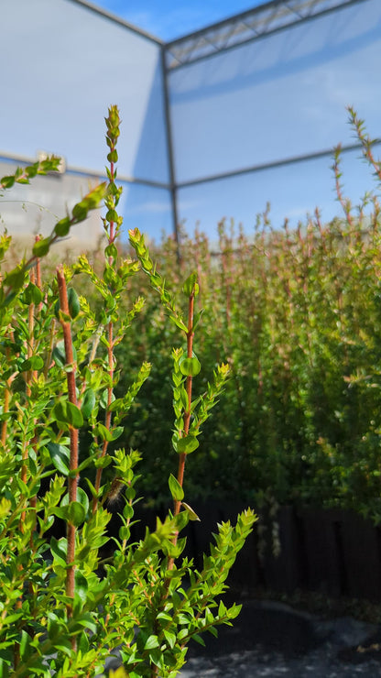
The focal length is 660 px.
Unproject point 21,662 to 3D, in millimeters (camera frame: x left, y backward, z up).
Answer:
(171, -670, -329)

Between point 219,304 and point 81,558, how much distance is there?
8.32 feet

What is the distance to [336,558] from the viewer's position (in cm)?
259

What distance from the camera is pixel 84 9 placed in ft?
46.8

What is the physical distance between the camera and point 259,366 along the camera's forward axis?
277 cm

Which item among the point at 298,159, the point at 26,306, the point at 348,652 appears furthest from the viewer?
the point at 298,159

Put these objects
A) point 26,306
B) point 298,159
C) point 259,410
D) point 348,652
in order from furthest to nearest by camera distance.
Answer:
1. point 298,159
2. point 259,410
3. point 348,652
4. point 26,306

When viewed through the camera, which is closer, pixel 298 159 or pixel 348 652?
pixel 348 652

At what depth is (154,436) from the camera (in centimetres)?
297

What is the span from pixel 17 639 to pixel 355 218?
2.34 meters

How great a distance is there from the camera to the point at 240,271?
3.39 meters

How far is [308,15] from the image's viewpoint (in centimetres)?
1355

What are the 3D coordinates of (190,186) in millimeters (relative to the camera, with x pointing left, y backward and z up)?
(-11, -16266, 3757)

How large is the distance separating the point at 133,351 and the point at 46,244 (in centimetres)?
266

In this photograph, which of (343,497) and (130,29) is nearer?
(343,497)

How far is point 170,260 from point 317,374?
4.18ft

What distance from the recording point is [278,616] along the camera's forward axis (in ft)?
8.33

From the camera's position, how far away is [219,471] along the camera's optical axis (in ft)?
9.49

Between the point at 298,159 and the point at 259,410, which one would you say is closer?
the point at 259,410

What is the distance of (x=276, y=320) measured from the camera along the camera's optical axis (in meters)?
2.87

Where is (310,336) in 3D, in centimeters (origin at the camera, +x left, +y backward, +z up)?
(-50, -272, 1)

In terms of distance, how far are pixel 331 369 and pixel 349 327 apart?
0.70 feet

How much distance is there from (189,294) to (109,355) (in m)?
0.13
